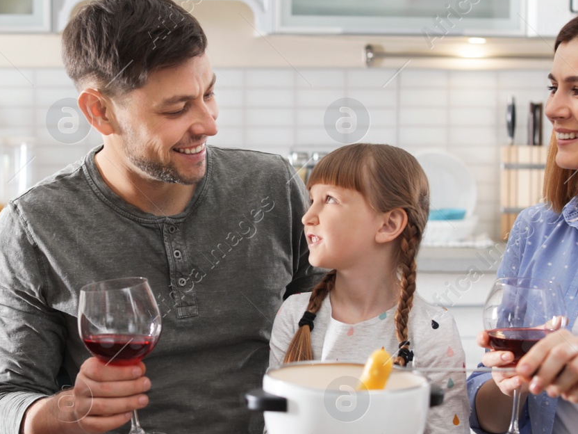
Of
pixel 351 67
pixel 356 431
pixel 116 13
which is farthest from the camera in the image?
pixel 351 67

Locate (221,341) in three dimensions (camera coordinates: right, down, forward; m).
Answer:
(-0.12, 0.22, 1.82)

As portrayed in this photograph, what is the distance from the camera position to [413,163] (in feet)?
6.16

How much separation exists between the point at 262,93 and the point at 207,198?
2.01 m

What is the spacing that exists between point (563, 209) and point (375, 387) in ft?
3.15

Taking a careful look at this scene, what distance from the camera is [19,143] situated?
3.62 metres

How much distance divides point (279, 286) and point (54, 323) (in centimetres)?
43

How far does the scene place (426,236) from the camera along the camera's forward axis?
355 centimetres

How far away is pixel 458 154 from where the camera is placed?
3.96 m

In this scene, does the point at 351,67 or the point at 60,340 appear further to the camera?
the point at 351,67

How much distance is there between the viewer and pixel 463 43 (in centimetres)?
392

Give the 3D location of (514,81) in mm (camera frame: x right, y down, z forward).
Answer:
(851, -513, 3972)

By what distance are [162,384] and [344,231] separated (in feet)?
1.37

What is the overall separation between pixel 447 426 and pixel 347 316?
309 mm

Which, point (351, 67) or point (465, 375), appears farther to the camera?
point (351, 67)

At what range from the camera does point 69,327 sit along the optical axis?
5.97 feet

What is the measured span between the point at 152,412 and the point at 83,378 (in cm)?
45

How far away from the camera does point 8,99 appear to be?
12.3 ft

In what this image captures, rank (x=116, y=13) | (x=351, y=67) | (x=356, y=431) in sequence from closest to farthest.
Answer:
1. (x=356, y=431)
2. (x=116, y=13)
3. (x=351, y=67)

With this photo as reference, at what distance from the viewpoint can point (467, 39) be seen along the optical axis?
3825mm

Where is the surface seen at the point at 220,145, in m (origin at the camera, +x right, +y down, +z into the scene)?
(-0.26, -0.27, 3.85)

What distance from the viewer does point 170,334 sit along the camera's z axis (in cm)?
178

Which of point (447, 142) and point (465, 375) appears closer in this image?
point (465, 375)
